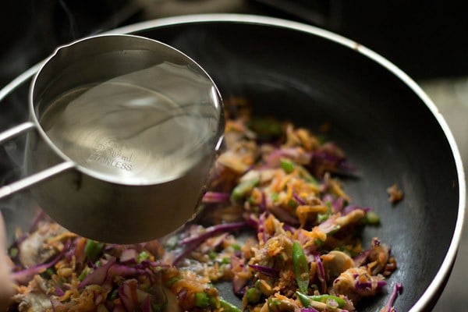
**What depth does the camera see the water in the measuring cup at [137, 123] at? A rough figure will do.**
around 0.43 m

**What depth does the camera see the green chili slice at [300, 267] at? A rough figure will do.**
around 0.44 m

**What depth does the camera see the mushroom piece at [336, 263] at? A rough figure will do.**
around 0.44 m

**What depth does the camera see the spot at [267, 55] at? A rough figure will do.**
around 0.54 m

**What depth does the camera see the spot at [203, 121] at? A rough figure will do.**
around 0.43 m

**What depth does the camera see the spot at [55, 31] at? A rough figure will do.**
around 0.58 m

